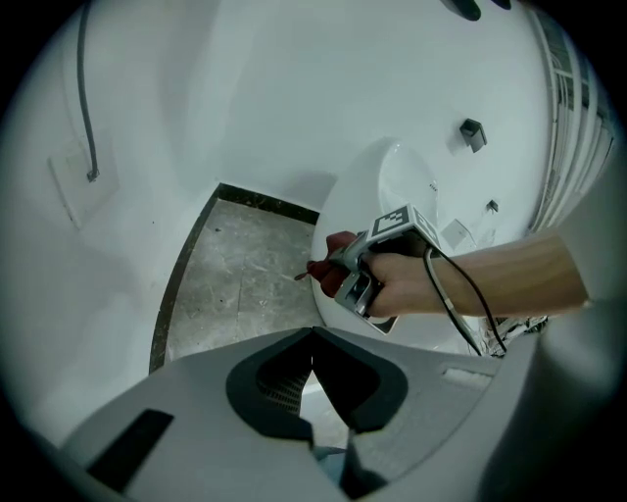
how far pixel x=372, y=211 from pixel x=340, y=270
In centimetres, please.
Around 15.9 centimetres.
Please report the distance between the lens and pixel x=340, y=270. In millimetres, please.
Around 288 millimetres.
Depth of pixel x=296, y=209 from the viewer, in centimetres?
Around 81.1 centimetres.
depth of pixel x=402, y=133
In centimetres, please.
Around 54.4 centimetres.
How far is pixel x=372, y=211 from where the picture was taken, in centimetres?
Around 32.3 centimetres.
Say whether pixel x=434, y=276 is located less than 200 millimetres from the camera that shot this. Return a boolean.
True
